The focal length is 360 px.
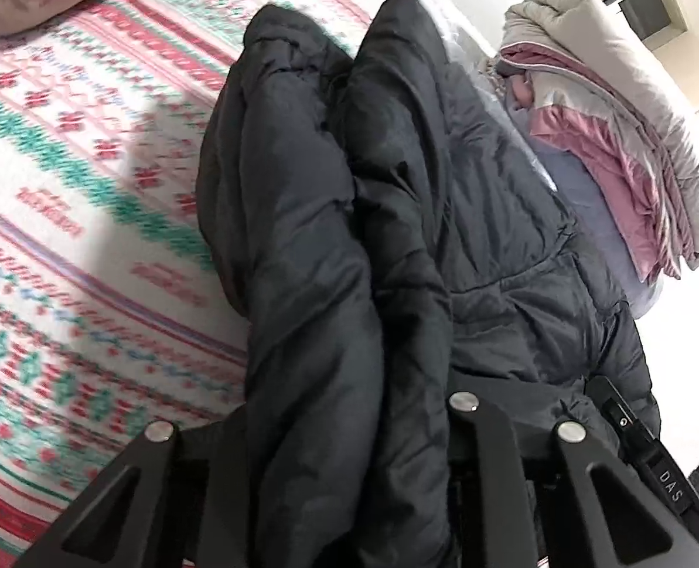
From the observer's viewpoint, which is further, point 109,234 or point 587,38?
point 587,38

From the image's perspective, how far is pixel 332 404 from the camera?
0.07m

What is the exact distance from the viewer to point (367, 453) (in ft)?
0.23

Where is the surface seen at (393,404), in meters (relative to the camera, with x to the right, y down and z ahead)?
(0.009, 0.027, 0.077)

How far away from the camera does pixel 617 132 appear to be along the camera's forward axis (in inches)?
20.49

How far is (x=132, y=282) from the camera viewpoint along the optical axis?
135mm

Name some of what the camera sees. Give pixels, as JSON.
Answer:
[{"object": "patterned blanket", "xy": [38, 229]}, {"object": "black jacket", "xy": [379, 239]}]

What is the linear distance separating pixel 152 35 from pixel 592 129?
2.354 feet

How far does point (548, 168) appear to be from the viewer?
2.156 ft

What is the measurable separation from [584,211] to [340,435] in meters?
0.84

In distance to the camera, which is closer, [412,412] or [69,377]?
[412,412]

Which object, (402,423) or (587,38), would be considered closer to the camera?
(402,423)

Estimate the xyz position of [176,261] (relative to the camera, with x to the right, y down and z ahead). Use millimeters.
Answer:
(-79, -9, 150)

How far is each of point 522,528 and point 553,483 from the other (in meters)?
0.03

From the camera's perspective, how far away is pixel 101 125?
0.471ft

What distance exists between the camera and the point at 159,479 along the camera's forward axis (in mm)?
60

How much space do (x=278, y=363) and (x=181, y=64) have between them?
21.8cm

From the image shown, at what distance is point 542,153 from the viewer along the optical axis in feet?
2.11
